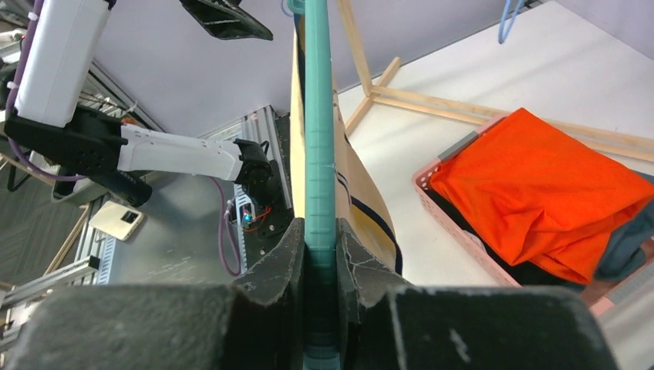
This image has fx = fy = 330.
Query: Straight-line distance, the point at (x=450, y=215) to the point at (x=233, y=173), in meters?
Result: That's roughly 0.376 meters.
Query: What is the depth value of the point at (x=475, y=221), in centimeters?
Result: Close to 46.8 centimeters.
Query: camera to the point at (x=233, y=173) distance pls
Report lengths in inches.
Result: Looks like 23.8 inches.
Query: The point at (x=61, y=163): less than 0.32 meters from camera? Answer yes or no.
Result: no
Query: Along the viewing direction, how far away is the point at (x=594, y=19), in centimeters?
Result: I'd estimate 70.7 centimeters.
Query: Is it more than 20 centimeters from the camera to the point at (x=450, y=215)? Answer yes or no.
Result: yes
